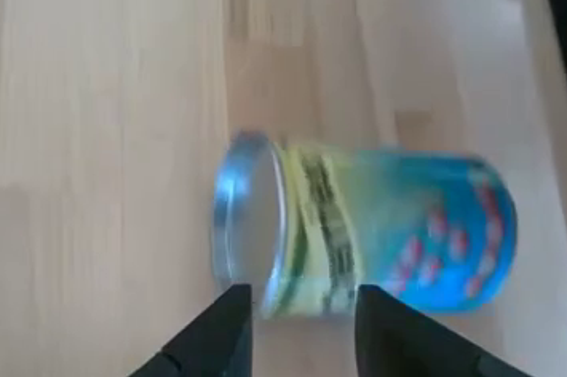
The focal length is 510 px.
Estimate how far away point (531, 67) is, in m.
0.317
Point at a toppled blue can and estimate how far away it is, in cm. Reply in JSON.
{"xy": [380, 234], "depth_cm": 16.0}
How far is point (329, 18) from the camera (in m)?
0.265
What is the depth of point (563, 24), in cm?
33.9
